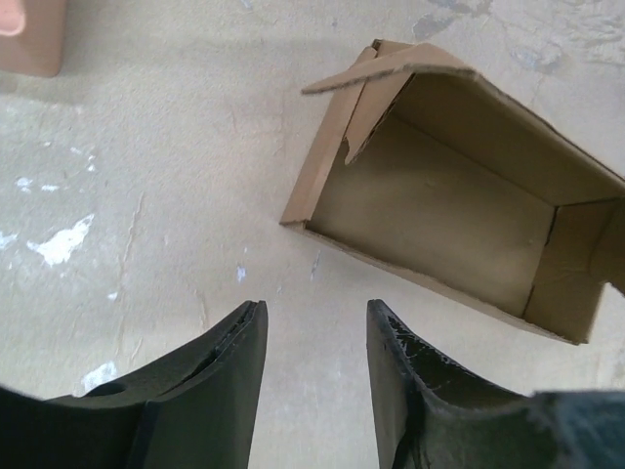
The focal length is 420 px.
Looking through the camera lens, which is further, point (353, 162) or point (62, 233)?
point (353, 162)

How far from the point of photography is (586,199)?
0.820ft

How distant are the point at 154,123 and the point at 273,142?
2.45 inches

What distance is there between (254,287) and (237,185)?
5.7 cm

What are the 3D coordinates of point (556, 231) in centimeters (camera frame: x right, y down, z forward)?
(16.6, -0.2, 27.5)

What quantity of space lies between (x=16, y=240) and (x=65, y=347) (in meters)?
0.06

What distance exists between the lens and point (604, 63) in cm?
30.3

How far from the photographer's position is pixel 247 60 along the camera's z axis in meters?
0.24

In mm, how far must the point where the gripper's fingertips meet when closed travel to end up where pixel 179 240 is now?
106

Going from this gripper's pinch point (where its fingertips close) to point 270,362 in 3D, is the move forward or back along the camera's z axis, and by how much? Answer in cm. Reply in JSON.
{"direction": "forward", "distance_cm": 8.5}

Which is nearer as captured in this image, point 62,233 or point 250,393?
point 250,393

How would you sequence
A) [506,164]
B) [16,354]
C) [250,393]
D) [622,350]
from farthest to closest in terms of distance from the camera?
[622,350] → [506,164] → [16,354] → [250,393]

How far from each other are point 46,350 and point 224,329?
146mm

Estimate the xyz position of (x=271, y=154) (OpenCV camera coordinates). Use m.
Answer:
(-0.022, -0.044, 0.237)

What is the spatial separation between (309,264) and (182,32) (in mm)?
142

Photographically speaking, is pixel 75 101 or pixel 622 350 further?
pixel 622 350

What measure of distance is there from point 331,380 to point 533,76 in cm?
24.7

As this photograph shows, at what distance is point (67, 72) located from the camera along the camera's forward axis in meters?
0.21

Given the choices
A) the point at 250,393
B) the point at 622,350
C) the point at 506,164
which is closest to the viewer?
the point at 250,393

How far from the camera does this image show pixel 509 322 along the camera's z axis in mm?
265

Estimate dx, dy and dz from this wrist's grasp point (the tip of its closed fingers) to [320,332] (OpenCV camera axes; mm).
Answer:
(4, 30, 93)

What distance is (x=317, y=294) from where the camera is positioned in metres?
0.24

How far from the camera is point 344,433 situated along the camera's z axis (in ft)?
0.79

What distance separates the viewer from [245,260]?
23.2 cm

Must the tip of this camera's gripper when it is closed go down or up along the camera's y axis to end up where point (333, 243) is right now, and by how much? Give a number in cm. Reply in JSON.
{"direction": "up", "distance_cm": 2.1}

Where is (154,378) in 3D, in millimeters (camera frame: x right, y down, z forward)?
(-29, 27, 79)

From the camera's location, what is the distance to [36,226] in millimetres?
208
